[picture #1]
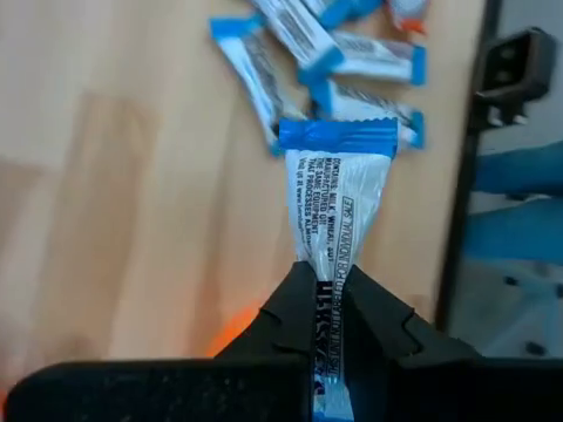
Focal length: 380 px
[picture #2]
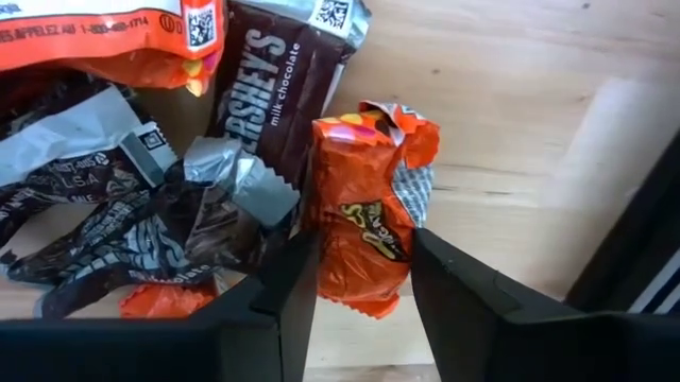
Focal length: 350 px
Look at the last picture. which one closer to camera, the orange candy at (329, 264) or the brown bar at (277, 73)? brown bar
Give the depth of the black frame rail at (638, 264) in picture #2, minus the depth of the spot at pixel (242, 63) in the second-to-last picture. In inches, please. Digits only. -4.1
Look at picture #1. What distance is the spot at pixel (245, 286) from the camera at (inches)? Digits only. 10.0
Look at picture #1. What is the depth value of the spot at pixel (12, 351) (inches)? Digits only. 8.3
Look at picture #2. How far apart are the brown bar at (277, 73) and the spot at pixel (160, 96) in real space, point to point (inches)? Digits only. 1.2
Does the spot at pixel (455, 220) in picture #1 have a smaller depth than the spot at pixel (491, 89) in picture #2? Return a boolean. false
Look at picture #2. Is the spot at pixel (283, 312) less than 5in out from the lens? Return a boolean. true
